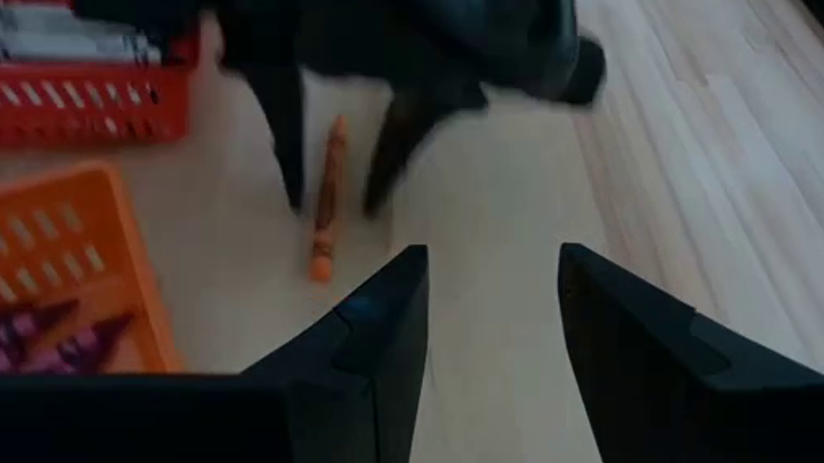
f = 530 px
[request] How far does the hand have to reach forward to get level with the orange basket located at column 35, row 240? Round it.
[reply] approximately 6cm
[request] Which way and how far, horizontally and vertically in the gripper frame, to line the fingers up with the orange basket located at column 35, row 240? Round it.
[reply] left: 15cm, down: 3cm
